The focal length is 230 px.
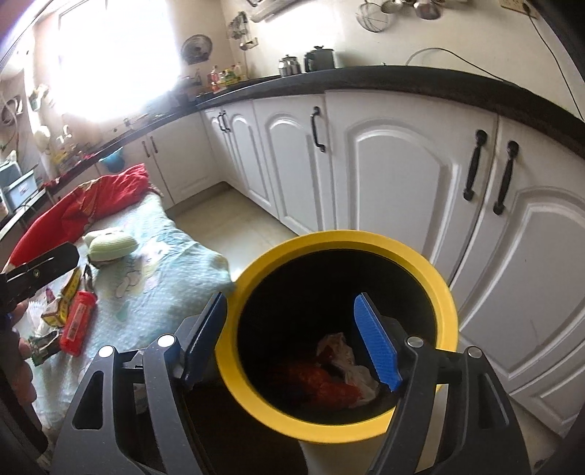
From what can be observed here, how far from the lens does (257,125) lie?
0.791m

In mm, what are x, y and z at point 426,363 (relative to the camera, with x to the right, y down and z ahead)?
(48, 43, 59)

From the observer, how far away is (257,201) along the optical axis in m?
1.225

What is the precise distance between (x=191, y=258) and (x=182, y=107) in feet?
6.115

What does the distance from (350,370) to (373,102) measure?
51.0 cm

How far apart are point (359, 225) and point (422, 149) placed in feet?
1.001

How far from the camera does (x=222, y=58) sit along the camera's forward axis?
149.3cm

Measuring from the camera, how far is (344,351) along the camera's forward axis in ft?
1.237

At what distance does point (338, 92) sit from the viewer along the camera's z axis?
41.1 centimetres

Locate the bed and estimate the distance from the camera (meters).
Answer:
[161, 292], 0.218 meters

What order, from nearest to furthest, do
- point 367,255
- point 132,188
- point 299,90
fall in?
point 367,255 < point 132,188 < point 299,90

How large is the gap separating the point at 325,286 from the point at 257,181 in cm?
85.1

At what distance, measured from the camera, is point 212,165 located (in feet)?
5.037

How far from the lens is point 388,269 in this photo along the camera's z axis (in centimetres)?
28.8

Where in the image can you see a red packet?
(78, 323)

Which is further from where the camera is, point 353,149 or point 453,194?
point 353,149

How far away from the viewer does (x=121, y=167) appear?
1093mm

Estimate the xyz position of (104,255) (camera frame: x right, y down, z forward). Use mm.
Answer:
(-257, 22, 230)

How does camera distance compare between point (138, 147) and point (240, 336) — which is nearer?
point (240, 336)

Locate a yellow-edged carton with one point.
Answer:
[59,307]
